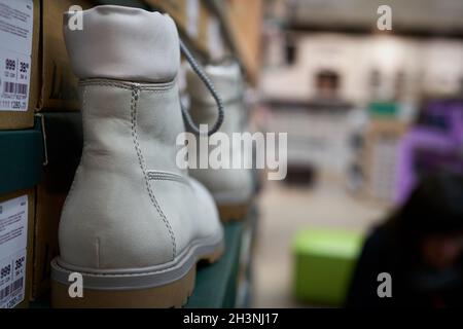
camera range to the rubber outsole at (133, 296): 42.8 cm
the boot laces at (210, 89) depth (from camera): 49.2 cm
